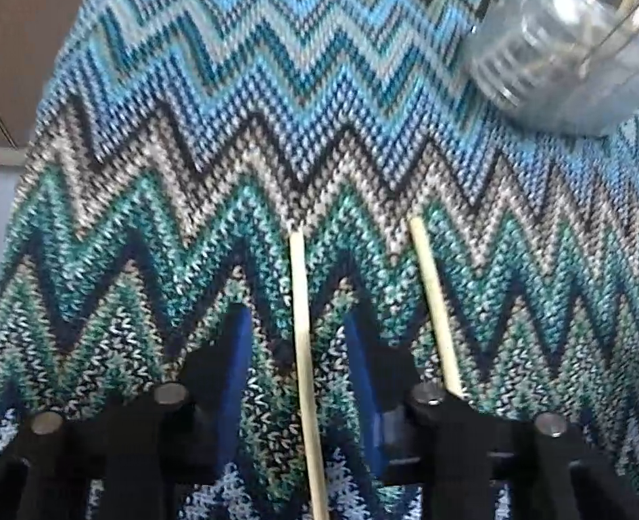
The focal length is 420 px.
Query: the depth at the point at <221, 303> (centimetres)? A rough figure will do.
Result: 15 centimetres
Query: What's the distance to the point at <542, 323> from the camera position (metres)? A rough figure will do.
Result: 0.17 metres
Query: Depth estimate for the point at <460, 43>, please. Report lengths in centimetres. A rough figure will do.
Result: 22 centimetres
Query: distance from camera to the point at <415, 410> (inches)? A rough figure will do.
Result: 3 inches
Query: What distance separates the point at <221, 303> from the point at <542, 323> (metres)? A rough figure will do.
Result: 0.14 metres
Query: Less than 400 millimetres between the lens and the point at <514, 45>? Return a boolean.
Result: true
